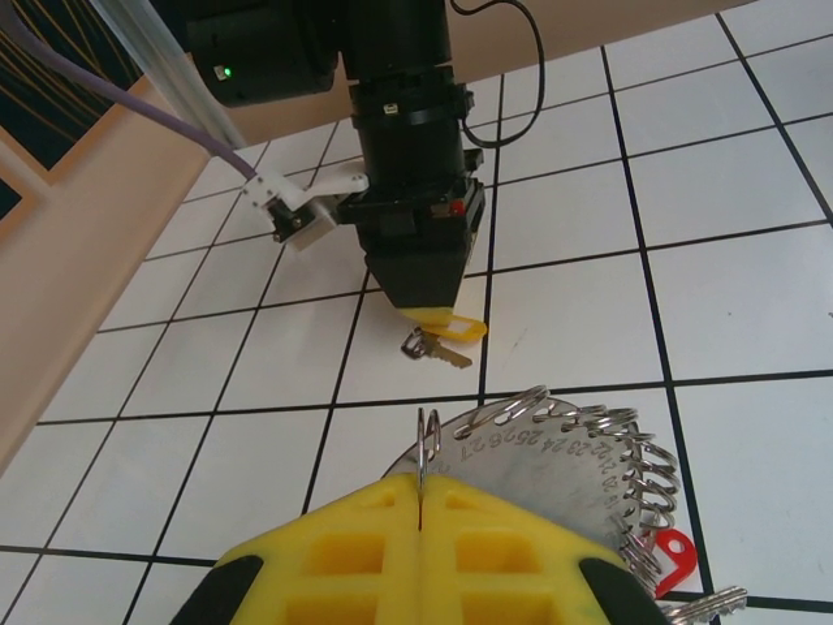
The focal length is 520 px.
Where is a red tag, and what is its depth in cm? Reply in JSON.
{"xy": [683, 554], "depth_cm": 21.4}
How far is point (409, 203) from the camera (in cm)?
25.3
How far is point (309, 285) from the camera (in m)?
0.429
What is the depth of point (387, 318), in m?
0.371
